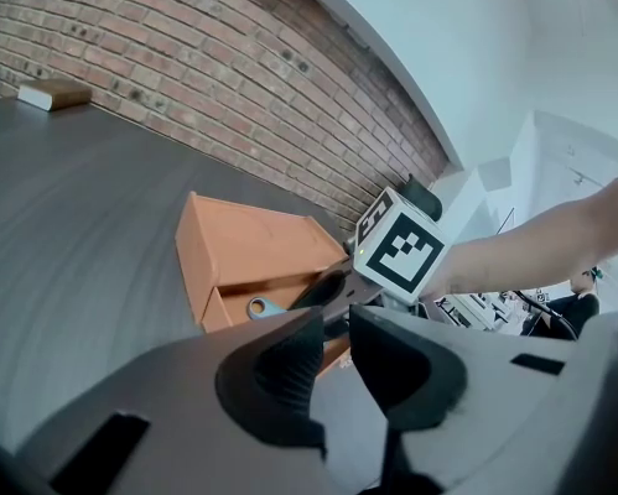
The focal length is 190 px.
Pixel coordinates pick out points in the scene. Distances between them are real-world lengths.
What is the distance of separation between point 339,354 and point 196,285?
177 mm

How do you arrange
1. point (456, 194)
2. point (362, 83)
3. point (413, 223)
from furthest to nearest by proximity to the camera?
point (456, 194) → point (362, 83) → point (413, 223)

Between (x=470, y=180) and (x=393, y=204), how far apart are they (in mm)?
1197

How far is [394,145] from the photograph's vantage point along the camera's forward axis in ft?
2.486

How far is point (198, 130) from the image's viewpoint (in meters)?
0.502

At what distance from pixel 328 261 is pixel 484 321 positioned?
4.312 ft

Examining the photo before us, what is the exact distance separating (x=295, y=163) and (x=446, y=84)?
30.00 inches

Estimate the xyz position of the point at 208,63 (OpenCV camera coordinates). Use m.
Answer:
(-0.331, -0.542, 0.378)

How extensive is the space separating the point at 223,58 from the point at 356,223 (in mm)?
915

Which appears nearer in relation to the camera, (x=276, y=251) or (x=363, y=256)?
(x=363, y=256)

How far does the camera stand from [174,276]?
0.687ft

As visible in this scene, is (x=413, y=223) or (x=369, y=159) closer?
(x=413, y=223)

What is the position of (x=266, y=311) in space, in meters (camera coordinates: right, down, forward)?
(-0.049, 0.075, 0.217)

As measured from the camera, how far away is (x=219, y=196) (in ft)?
1.367

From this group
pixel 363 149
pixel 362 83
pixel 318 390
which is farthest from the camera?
pixel 363 149

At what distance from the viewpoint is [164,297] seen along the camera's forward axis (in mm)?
183

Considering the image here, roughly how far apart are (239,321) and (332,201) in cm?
72.9

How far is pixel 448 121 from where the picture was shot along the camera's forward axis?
609mm

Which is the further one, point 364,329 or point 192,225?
point 192,225

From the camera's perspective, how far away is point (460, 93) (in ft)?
1.716

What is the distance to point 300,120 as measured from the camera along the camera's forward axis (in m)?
0.584

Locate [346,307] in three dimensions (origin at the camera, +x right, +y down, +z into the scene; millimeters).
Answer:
(33, 55, 167)

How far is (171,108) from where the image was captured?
0.427 metres
